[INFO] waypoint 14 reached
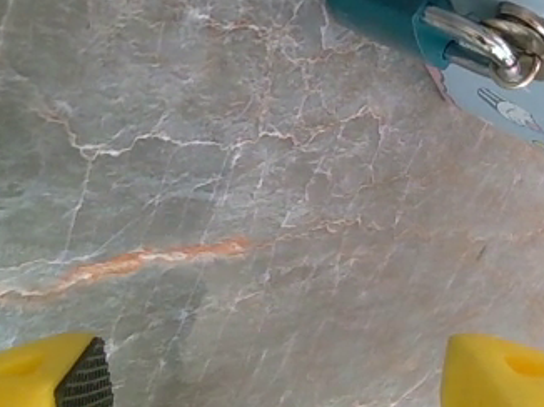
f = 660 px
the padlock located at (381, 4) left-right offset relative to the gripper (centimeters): right 2.1
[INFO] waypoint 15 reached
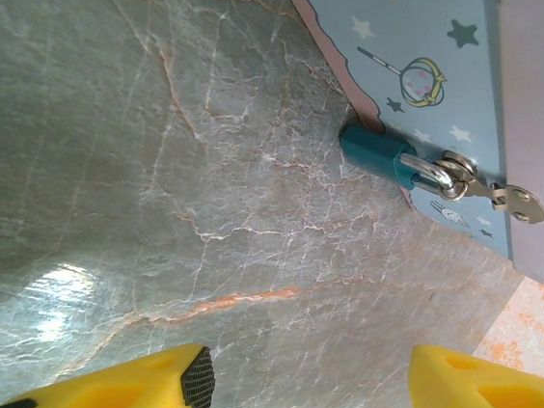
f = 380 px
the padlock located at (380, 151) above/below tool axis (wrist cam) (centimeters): up 3.7
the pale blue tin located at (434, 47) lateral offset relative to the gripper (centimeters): right 2.6
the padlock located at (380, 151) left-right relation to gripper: right
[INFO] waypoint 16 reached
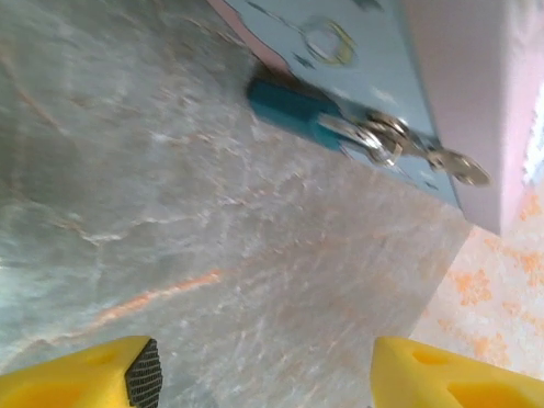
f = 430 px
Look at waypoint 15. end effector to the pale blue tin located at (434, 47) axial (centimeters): 1.9
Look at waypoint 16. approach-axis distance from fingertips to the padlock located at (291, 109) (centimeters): 5.3
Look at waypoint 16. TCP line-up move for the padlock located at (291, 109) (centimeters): right 0.8, up 4.1
